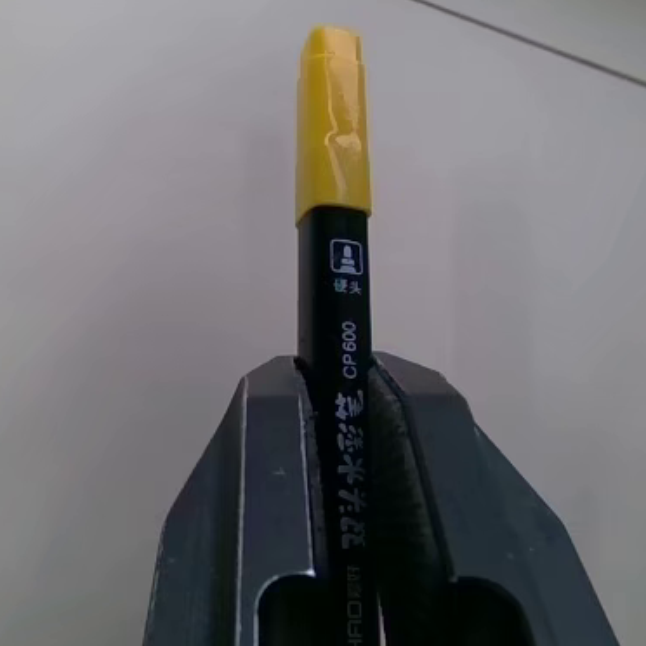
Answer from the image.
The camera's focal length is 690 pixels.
The actual distance between the black marker located at [348, 447] and the yellow cap located at [334, 117] is close to 0.049 m.
Width-wise, the yellow cap located at [334, 117] comes in at 0.010 m.
